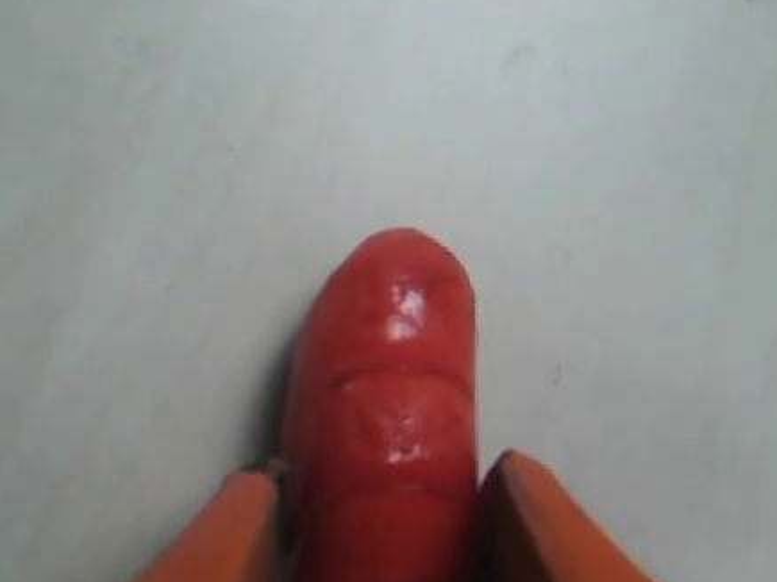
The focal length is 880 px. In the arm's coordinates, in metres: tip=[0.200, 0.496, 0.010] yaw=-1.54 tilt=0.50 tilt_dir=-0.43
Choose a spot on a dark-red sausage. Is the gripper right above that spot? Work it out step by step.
Dark-red sausage: at (379, 440)
Where the gripper would land: (391, 525)
Gap right in the picture ≈ -0.006 m
Gap up in the picture ≈ 0.013 m
Picture right, in the arm's axes = (cos(yaw), sin(yaw)) = (cos(-1.54), sin(-1.54)) = (0.031, -1.000)
Picture up, in the arm's axes = (-sin(yaw), cos(yaw)) = (1.000, 0.031)
Move = gap right * picture right + gap up * picture up = -0.006 * (0.031, -1.000) + 0.013 * (1.000, 0.031) = (0.013, 0.006) m
Goal = tip + move = (0.200, 0.496) + (0.013, 0.006) = (0.213, 0.502) m
Distance to move = sqrt(0.013^2 + 0.006^2) = 0.014 m
Lined up (within 0.02 m)? 0.014 < 0.02, so yes
